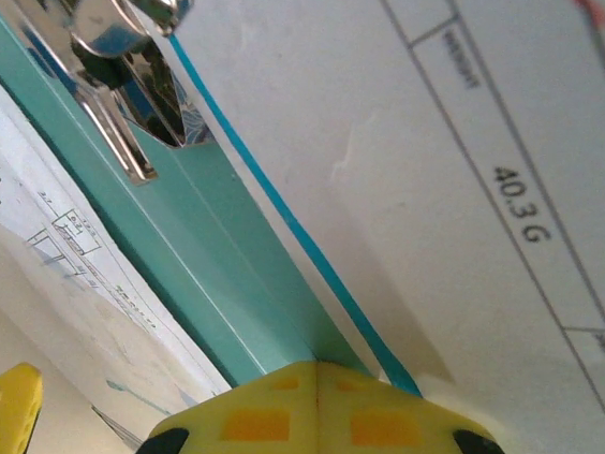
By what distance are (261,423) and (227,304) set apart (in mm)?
34

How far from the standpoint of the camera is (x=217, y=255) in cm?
8.8

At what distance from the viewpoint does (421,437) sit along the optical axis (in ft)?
0.20

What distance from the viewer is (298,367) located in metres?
0.09

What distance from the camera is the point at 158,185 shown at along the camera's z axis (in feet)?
0.28

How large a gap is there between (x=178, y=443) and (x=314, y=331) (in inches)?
1.28

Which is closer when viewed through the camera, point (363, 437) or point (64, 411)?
point (363, 437)

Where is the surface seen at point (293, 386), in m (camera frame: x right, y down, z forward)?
(-0.002, 0.030, 0.078)

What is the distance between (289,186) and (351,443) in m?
0.04

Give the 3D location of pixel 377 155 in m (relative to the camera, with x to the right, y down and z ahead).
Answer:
(0.008, -0.008, 0.046)

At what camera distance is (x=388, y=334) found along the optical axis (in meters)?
0.07

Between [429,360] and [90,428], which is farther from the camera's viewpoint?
[90,428]

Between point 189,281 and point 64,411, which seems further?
point 64,411

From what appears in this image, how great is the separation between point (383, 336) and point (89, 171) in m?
0.08

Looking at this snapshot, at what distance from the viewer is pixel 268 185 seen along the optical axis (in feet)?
0.20

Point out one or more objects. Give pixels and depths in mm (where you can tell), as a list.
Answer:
- metal clip (134, 38): 59 mm
- white file (488, 134)
- teal card (220, 284): 96 mm

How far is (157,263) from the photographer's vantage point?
111mm

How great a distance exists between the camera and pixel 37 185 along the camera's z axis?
136 millimetres
